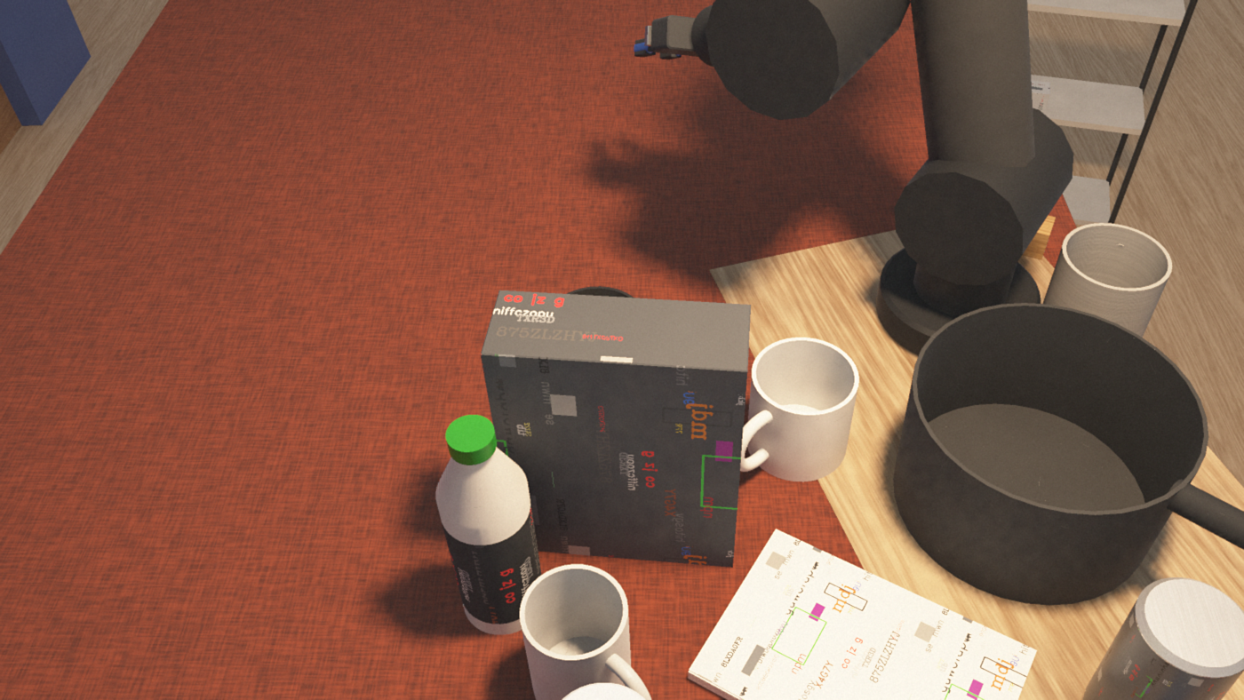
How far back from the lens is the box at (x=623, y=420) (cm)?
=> 70.3
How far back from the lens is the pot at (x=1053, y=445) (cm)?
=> 87.6
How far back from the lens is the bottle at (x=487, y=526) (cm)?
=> 68.3
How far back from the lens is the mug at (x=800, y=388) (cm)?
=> 90.1
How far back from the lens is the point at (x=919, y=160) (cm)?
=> 116.1
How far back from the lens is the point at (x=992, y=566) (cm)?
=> 76.5
